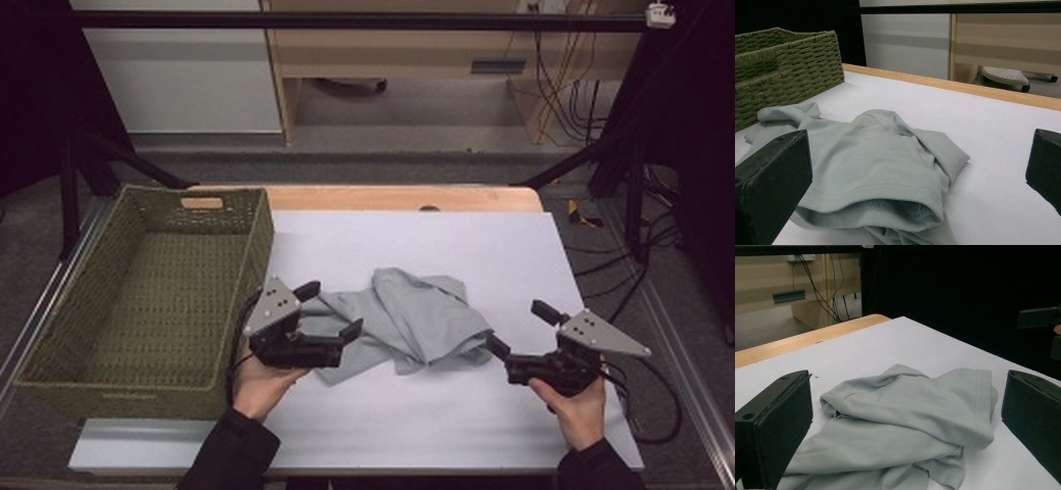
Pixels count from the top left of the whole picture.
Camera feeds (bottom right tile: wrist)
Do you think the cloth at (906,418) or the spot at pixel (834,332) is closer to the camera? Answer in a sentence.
The nearer one is the cloth at (906,418).
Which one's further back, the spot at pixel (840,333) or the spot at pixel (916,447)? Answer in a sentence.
The spot at pixel (840,333) is the more distant one.
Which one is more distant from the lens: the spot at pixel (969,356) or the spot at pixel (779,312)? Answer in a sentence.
I'd go with the spot at pixel (779,312).
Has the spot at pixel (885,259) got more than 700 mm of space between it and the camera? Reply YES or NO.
YES.
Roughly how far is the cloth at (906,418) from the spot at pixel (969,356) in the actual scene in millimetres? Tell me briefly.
285 mm or so.
